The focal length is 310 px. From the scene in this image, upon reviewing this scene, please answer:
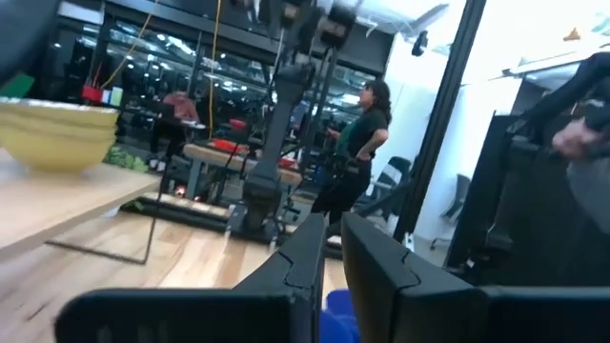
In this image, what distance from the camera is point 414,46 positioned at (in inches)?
154.47

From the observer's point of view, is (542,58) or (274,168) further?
(542,58)

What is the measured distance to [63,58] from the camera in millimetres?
3725

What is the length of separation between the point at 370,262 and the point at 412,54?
172.57 inches

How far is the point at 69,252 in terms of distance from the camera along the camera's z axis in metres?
0.496

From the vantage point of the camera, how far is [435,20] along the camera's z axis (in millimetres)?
3618

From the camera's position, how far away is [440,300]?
0.147 feet

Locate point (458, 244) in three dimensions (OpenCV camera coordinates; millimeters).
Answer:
(1463, 670, 2961)

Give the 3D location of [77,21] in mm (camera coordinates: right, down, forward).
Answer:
(-2786, -1864, 3703)

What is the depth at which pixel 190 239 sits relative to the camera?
66.9 cm

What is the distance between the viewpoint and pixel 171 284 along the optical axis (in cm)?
48.9

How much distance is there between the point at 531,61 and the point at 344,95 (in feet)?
6.752

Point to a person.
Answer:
[358, 144]

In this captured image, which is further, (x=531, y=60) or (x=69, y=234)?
(x=531, y=60)

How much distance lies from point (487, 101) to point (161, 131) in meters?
4.011

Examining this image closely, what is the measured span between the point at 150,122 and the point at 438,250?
3901 mm

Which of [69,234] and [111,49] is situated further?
[111,49]

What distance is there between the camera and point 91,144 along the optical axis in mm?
365
